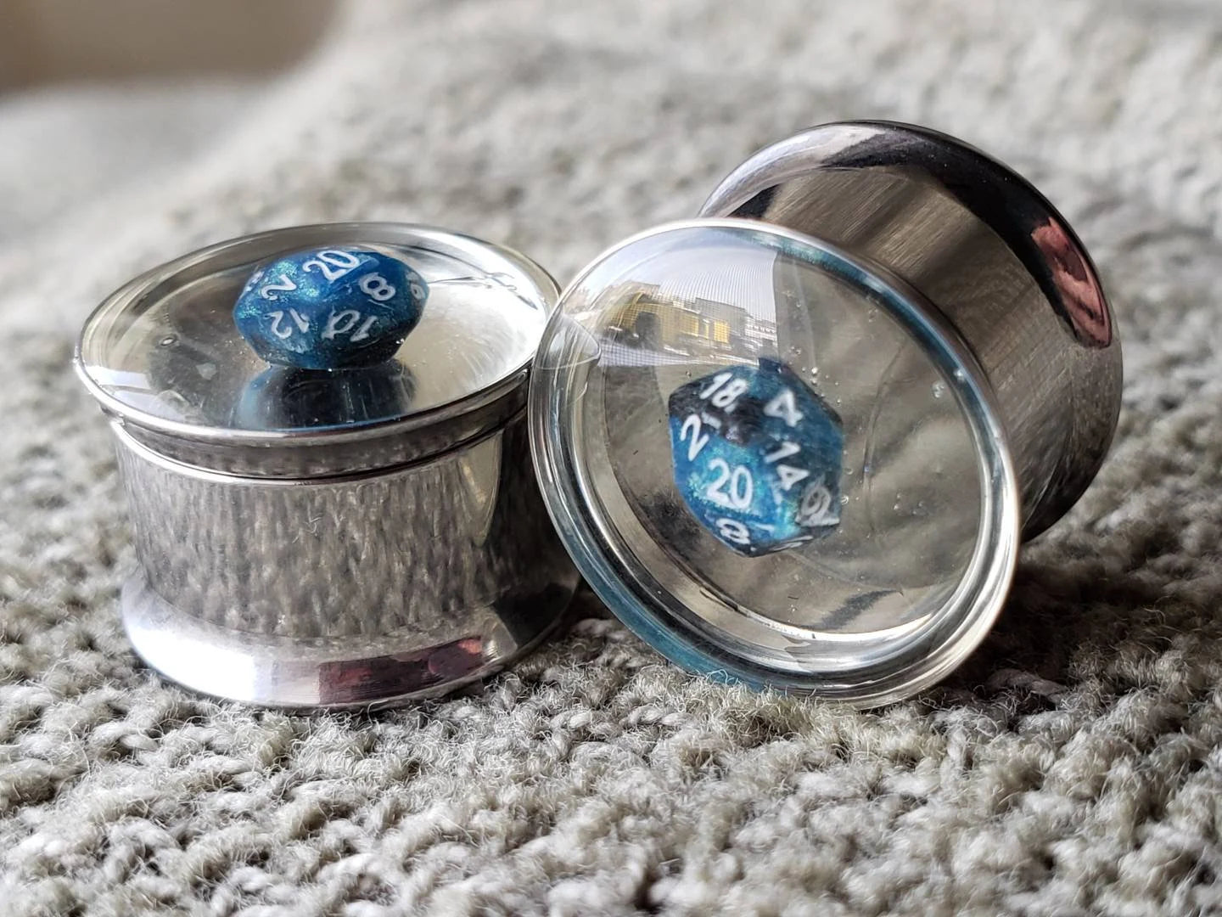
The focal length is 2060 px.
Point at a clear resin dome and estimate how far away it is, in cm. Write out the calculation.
Location: (772, 463)
Opposite edges: (578, 279), (974, 642)
Size in the image = √((974 - 578)² + (642 - 279)²) = 537 px
Actual size ≈ 2.6 cm
Distance from the camera = focal length × actual size / size in the image = 2060 × 2.6 / 537 = 10.0 cm
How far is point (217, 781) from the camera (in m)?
0.101
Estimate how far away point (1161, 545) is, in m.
0.115
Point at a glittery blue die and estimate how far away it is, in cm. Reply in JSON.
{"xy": [758, 456], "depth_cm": 9.8}
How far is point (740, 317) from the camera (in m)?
0.101
